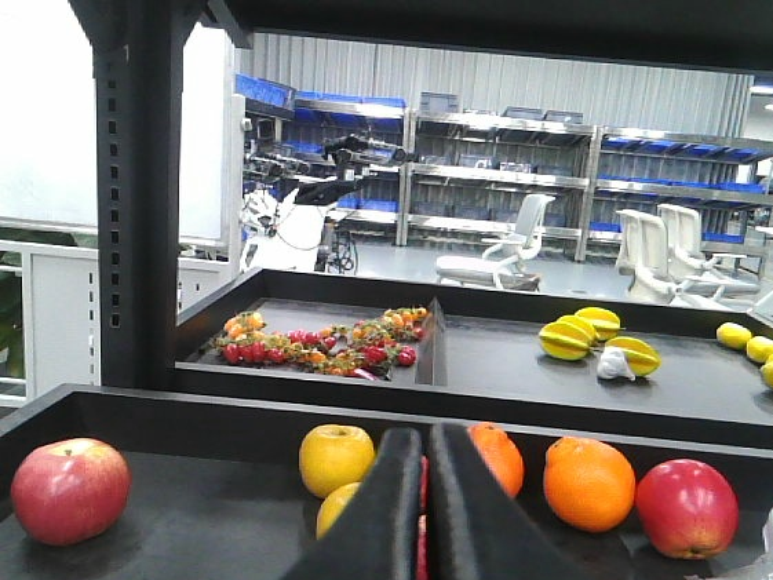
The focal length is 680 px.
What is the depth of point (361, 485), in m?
0.09
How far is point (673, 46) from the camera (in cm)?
102.5
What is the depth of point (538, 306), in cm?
154.1
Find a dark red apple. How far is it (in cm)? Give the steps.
Pixel: (69, 492)
Endpoints: (59, 443), (85, 540)
Apparent span = sqrt((85 - 59)^2 + (540 - 443)^2) = 100 px
Physical span: about 8.7 cm
Depth = focal length * physical span / apparent span = 680 * 8.7 / 100 = 59.2 cm
